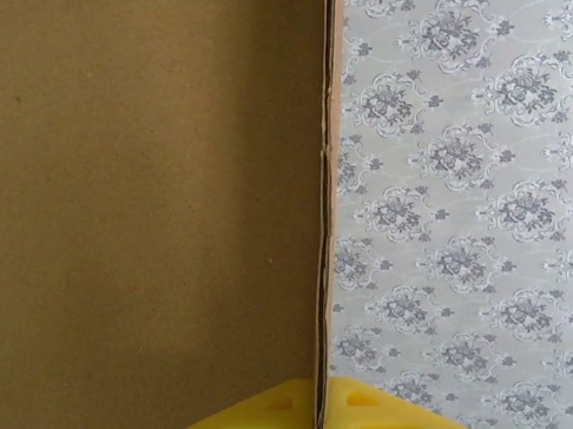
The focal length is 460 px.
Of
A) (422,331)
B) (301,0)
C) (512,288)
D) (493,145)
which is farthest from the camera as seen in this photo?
(422,331)

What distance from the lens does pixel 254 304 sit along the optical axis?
12.6cm

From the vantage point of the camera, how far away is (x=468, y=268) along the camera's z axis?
482 millimetres

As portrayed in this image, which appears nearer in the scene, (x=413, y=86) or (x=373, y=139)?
(x=413, y=86)

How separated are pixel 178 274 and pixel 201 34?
0.216 feet

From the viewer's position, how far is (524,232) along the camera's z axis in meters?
0.449

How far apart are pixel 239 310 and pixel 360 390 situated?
0.175 feet

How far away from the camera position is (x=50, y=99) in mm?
133

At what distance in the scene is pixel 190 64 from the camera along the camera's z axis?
0.417ft

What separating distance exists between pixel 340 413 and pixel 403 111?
42.3cm

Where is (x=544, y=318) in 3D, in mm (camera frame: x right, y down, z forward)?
(273, 110, 467)

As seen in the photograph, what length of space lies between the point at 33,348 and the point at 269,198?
0.086 meters

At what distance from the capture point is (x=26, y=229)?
0.136 metres

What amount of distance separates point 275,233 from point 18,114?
0.080 meters

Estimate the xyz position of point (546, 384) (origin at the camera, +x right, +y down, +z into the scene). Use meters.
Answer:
(0.289, 0.189, 0.487)

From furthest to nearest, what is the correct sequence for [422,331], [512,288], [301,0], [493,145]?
[422,331]
[512,288]
[493,145]
[301,0]

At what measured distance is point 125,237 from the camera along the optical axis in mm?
133

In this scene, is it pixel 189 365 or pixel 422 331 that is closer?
pixel 189 365

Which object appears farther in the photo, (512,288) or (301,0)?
(512,288)

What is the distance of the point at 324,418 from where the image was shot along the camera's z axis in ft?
0.233

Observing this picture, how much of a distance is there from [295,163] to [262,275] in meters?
0.031

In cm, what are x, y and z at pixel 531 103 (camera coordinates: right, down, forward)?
(22.6, -10.3, 41.3)

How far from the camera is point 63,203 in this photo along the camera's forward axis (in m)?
0.134
